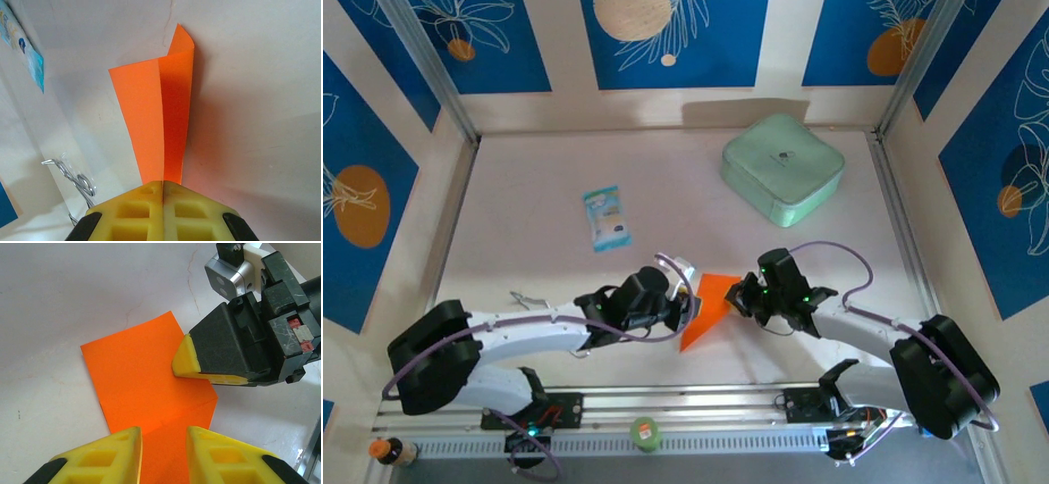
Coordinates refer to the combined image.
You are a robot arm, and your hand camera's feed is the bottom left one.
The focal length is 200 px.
Input: left or right to line up w/ the paper seen at x=140, y=373?
Output: left
Input: Along the tool's pointing axis, how far past the tip is the paper seen at x=140, y=373?
Output: roughly 9.5 centimeters
